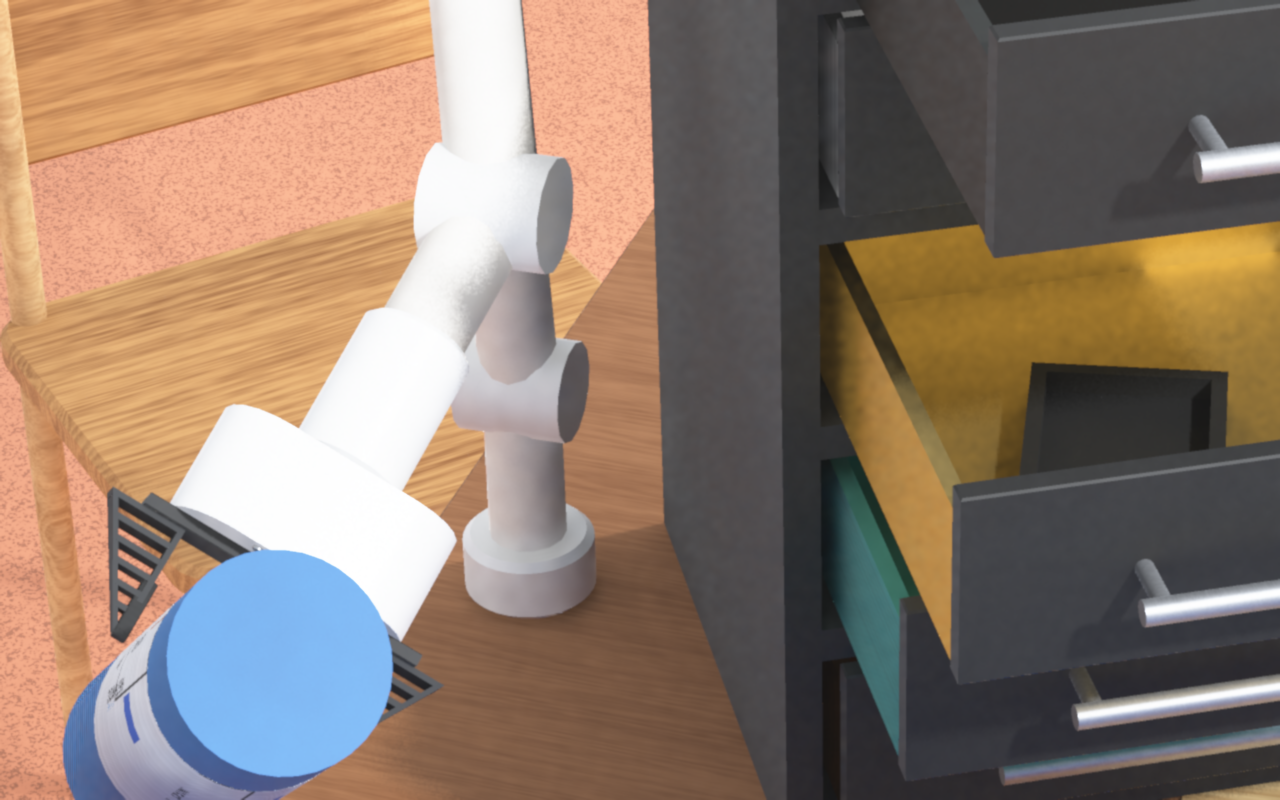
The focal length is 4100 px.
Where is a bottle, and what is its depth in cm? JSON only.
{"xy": [235, 688], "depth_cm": 155.7}
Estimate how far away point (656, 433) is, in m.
2.25
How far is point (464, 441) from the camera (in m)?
3.00
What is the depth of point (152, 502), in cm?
171.5
